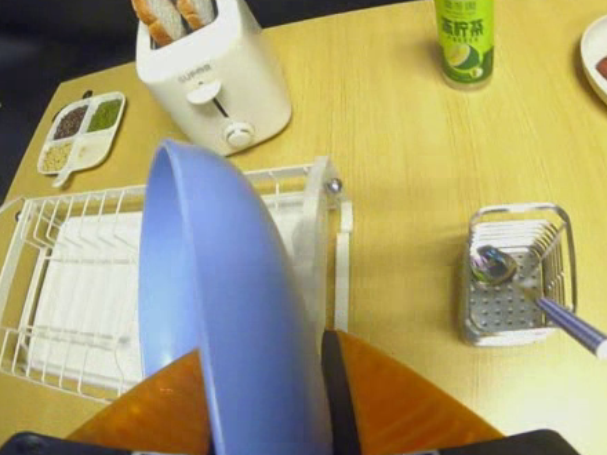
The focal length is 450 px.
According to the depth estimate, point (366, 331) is 37.3 cm from the camera.
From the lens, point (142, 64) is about 39.8 cm away.
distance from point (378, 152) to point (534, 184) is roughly 16.4 cm
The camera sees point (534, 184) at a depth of 38.5 cm.
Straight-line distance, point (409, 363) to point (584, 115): 33.3 cm.
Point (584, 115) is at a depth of 39.6 cm.
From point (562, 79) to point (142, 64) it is 45.5 cm.
